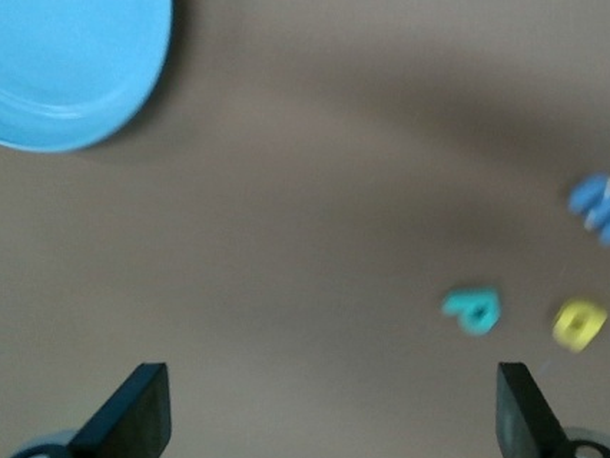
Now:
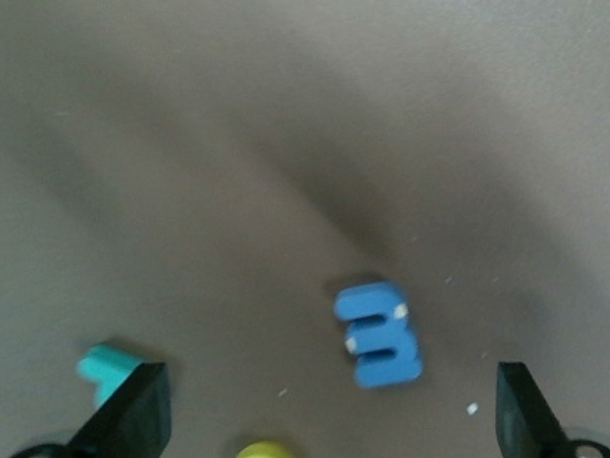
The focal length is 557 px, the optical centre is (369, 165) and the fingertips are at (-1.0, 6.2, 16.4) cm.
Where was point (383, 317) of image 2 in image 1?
[600, 195]
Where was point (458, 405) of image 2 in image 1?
out of view
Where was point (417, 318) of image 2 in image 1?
out of view
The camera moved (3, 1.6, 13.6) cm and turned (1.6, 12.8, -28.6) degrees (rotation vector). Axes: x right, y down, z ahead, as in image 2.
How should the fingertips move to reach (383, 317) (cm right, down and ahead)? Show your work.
Same point in image 1: (600, 195)
Lens distortion: small
With the camera's turn undone = (600, 195) rotated by (-1.6, -12.8, 28.6) degrees = (427, 280)
Disparity in x = 427 - 383 = 44 px
Pixels from centre = 427 - 369 = 58 px
Depth = (focal length × move right - pixels from centre × move ahead) / disparity = (557 × 3 - 58 × 13.6) / 44 = (1671 - 788.8) / 44 = 882.2 / 44 = 20.1 cm
Right of the camera = (x - centre x) × depth / focal length = (383 - 369) × 20.1 / 557 = 0.5 cm
Down from the camera = (y - centre y) × depth / focal length = (317 - 165) × 20.1 / 557 = 5.5 cm
From the fingertips = (right, down, depth) - fingertips = (0.5, 5.5, 20.1) - (-1.0, 6.2, 16.4) = (1.5, -0.7, 3.7) cm
Would closing now pinch that exact spot? no
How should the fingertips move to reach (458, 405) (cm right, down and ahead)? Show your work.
Same point in image 1: out of view, so can't triangulate
Estimated depth ≈ 20.9 cm
Right of the camera = (x - centre x) × depth / focal length = (458 - 369) × 20.9 / 557 = 3.3 cm
Down from the camera = (y - centre y) × depth / focal length = (405 - 165) × 20.9 / 557 = 9.0 cm
From the fingertips = (right, down, depth) - fingertips = (3.3, 9.0, 20.9) - (-1.0, 6.2, 16.4) = (4.3, 2.8, 4.5) cm
Would closing now pinch that exact spot? no
